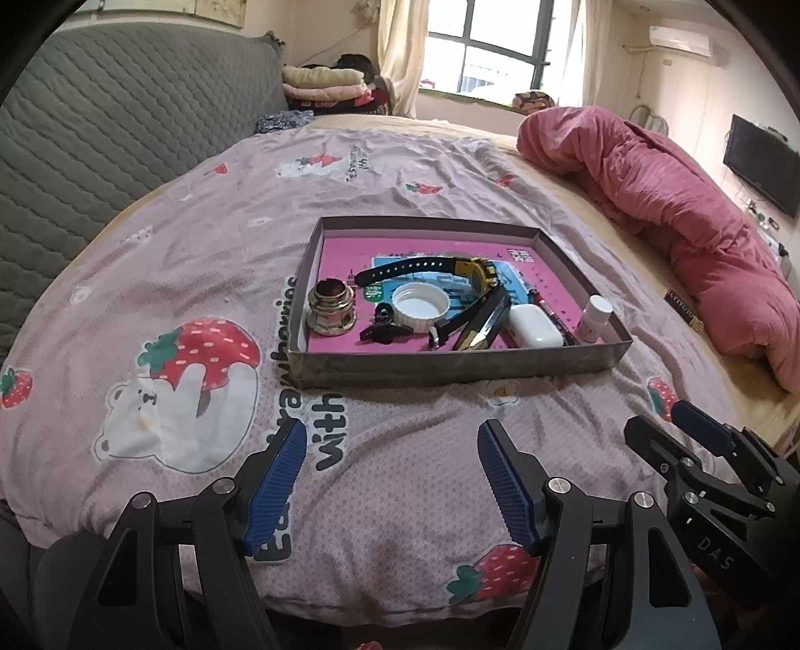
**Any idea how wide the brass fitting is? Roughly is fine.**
37 mm

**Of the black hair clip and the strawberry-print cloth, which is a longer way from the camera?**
The strawberry-print cloth

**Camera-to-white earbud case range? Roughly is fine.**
246 mm

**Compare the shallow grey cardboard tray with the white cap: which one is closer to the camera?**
The shallow grey cardboard tray

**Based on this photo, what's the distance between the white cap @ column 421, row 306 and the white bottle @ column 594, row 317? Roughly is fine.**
162 mm

